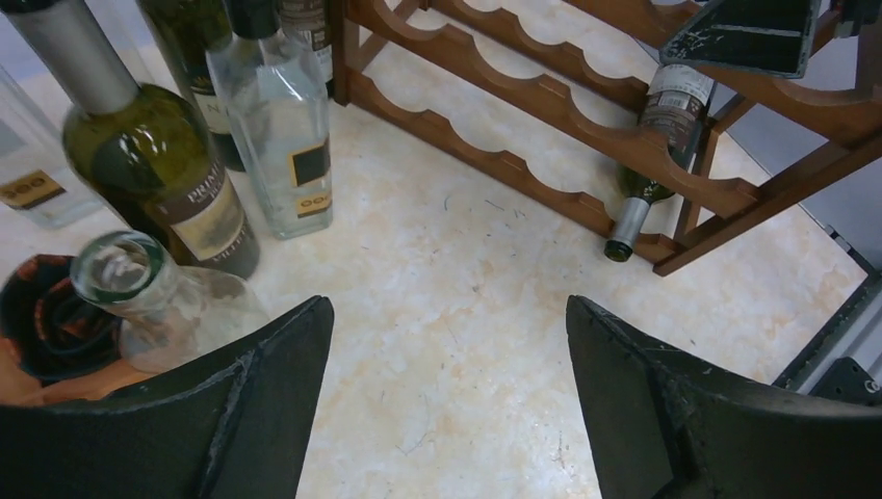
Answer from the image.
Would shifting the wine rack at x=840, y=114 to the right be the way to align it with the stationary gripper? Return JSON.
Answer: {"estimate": false}
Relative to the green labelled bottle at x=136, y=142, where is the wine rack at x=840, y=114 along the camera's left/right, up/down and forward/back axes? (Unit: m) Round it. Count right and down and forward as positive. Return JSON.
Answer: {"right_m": 0.42, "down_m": -0.03, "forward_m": 0.06}
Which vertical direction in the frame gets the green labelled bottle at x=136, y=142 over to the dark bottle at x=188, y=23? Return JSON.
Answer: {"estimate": "up"}
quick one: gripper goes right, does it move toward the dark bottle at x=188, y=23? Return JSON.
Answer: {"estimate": false}
